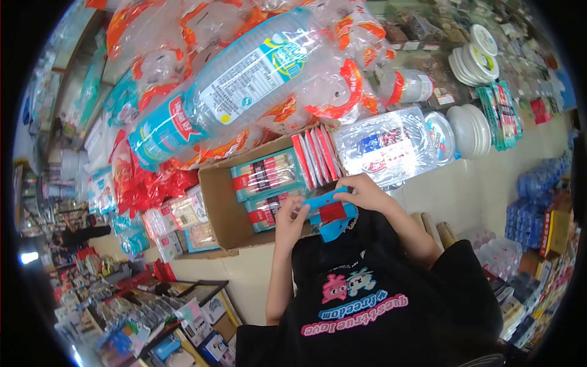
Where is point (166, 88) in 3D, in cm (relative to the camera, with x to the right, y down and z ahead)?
(-29.5, -20.2, 30.0)

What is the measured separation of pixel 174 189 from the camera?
545 mm

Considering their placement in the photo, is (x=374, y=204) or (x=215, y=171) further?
(x=215, y=171)

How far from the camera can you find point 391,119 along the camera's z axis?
45.7 centimetres

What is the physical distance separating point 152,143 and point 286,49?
290mm

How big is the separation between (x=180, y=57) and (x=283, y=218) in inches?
14.51

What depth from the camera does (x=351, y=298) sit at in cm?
24.1

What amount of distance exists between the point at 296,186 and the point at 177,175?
405mm

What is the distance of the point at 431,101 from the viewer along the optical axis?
0.537 metres

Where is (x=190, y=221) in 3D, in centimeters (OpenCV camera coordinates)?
(-39.9, 15.1, 59.2)

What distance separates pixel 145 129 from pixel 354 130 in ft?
1.619

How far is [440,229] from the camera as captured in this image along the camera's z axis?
3.401ft

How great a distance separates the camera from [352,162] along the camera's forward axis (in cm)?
48.4

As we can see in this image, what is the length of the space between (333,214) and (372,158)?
0.653 feet

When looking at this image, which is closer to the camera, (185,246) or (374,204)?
(374,204)

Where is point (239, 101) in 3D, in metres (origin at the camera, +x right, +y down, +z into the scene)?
(-0.081, -0.105, 0.228)

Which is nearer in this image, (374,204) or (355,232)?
(374,204)

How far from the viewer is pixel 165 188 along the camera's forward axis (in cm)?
52.3

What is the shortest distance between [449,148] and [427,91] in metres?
0.239

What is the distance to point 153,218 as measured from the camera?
0.576 m

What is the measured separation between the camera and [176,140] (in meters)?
0.275

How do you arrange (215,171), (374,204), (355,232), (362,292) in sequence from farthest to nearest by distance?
(215,171)
(355,232)
(374,204)
(362,292)

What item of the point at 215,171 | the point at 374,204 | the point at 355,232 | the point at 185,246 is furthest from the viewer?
the point at 185,246
